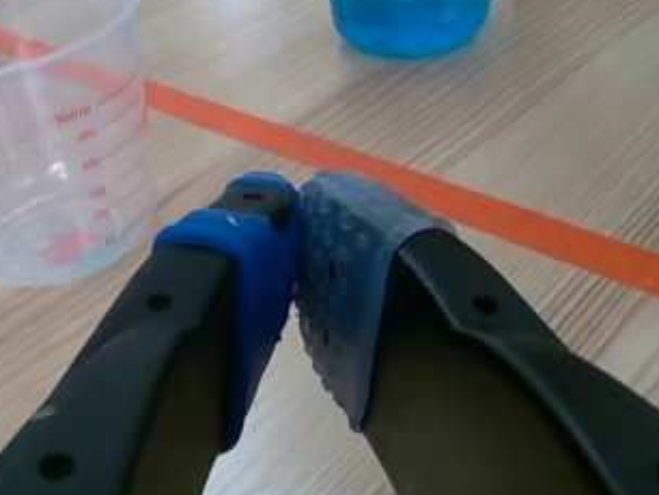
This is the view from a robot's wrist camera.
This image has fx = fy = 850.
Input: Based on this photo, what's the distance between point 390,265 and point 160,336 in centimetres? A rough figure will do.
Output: 3 centimeters
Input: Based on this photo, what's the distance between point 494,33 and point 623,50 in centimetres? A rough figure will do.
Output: 6 centimeters
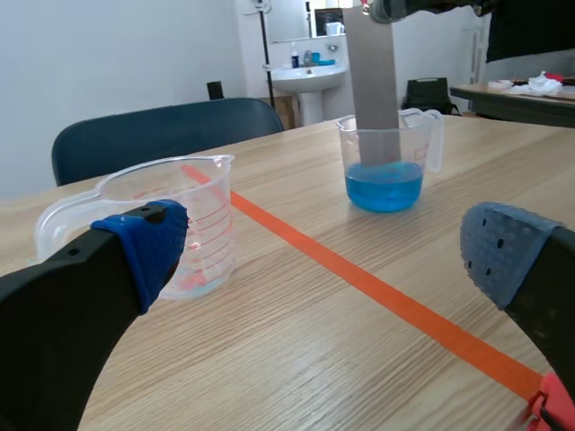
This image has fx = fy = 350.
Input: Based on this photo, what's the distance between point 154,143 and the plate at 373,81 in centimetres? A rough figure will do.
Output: 48 centimeters
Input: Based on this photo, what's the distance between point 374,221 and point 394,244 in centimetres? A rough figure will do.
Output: 5 centimeters
